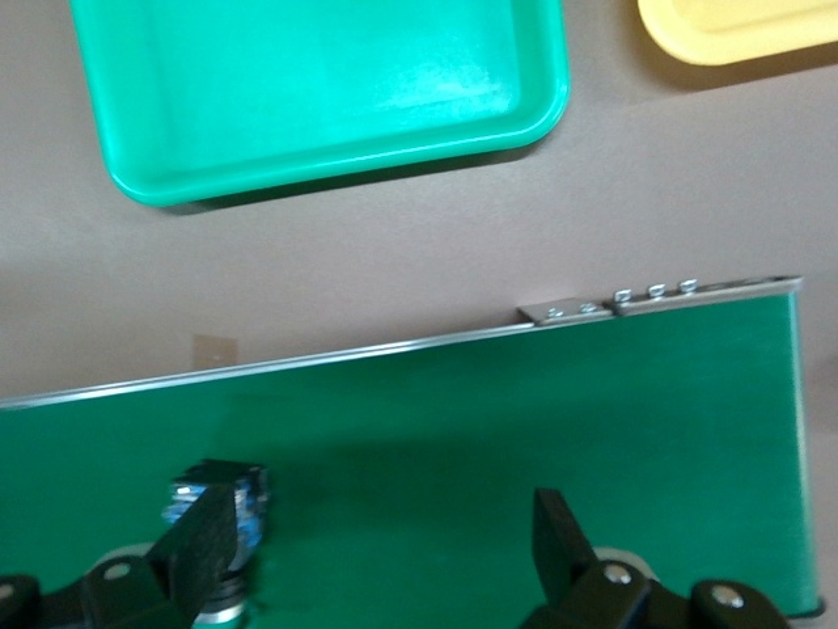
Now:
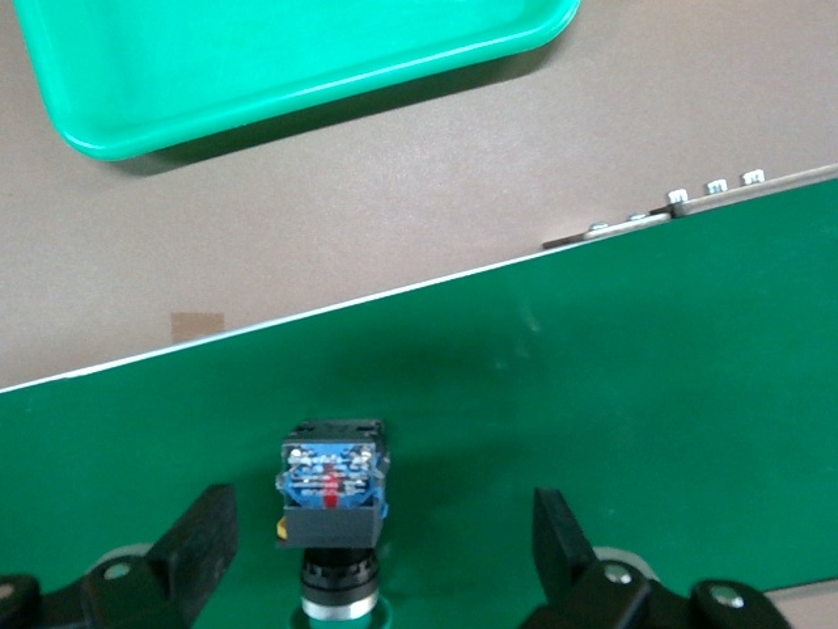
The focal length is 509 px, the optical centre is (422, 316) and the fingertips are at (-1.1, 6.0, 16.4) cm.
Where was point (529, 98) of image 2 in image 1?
[516, 181]
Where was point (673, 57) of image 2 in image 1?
[646, 157]
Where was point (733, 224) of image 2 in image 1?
[661, 327]
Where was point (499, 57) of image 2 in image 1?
[491, 150]
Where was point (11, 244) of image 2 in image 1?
[60, 262]
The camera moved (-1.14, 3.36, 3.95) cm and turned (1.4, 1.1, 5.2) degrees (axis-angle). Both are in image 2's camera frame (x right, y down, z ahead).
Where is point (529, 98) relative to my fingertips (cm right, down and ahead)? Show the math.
Match in image 1: (516, 181)
Lens distortion: small
Without the rotation = (516, 181) rotated by (-1.4, -1.1, -5.2) degrees = (493, 187)
Disparity in y = 187 - 98 = 89 px
Pixels from centre = 187 - 316 = -129 px
Depth = (focal length * move down - pixels from centre * move ahead) / disparity = (509 * 3.36 - (-129) * 3.95) / 89 = (1710.24 - (-509.55)) / 89 = 2219.79 / 89 = 24.9 cm
Right of the camera = (x - centre x) * depth / focal length = (529 - 422) * 24.9 / 509 = 5.2 cm
Down from the camera = (y - centre y) * depth / focal length = (98 - 316) * 24.9 / 509 = -10.7 cm
From the fingertips = (right, down, depth) - fingertips = (5.2, -10.7, 24.9) - (-1.1, 6.0, 16.4) = (6.3, -16.7, 8.5) cm
Between the fingers? no
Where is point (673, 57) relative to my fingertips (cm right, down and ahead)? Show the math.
Match in image 1: (646, 157)
Lens distortion: small
Without the rotation = (646, 157) rotated by (-1.4, -1.1, -5.2) degrees = (618, 153)
Disparity in y = 153 - 57 = 96 px
Pixels from centre = 153 - 316 = -163 px
Depth = (focal length * move down - pixels from centre * move ahead) / disparity = (509 * 3.36 - (-163) * 3.95) / 96 = (1710.24 - (-643.85)) / 96 = 2354.09 / 96 = 24.5 cm
Right of the camera: about 12.3 cm
Down from the camera: about -12.7 cm
From the fingertips = (right, down, depth) - fingertips = (12.3, -12.7, 24.5) - (-1.1, 6.0, 16.4) = (13.4, -18.7, 8.1) cm
Between the fingers? no
